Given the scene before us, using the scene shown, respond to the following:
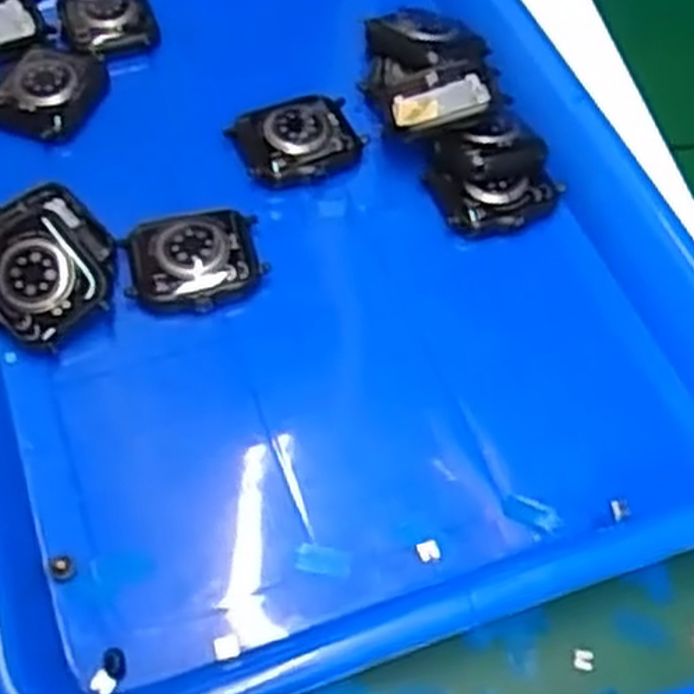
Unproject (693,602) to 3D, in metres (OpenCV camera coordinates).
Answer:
(0.102, 0.076, 0.309)

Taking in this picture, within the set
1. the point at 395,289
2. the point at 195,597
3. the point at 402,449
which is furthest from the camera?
the point at 395,289

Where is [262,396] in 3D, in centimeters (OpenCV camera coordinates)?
(-2.8, 1.7, 34.7)

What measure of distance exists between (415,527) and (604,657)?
0.214ft

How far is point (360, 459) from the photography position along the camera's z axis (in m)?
0.332

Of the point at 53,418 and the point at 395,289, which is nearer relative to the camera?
the point at 53,418

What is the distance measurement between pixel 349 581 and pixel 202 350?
0.315 ft

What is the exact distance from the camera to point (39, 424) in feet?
1.095

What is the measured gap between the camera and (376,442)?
33.6 centimetres

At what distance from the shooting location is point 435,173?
391 millimetres

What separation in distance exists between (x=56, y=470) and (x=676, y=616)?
0.633ft

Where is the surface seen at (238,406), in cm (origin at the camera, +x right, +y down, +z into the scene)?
(-3.6, 2.0, 34.4)

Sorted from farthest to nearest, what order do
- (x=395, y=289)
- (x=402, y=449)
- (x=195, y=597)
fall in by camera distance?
(x=395, y=289) → (x=402, y=449) → (x=195, y=597)

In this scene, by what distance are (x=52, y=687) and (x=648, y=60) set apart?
3.335ft

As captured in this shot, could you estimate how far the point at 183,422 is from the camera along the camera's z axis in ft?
1.113

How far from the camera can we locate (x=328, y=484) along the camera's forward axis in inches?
12.78

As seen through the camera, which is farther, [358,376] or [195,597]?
[358,376]

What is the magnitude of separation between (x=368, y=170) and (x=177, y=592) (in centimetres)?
17.4

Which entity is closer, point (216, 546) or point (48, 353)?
point (216, 546)

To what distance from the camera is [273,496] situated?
12.61 inches

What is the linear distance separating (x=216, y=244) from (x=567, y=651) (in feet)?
0.576

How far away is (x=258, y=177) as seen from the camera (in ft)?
1.276

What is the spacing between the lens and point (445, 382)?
0.350m
